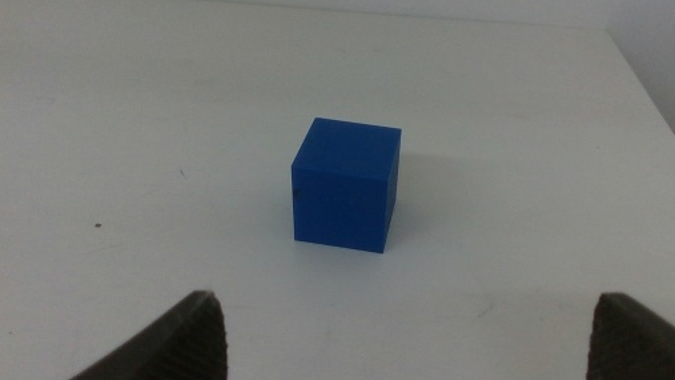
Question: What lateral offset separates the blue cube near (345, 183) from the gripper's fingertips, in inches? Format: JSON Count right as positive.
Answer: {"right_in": -0.9}

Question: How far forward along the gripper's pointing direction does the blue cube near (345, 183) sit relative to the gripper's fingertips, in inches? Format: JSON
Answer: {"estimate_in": 7.0}

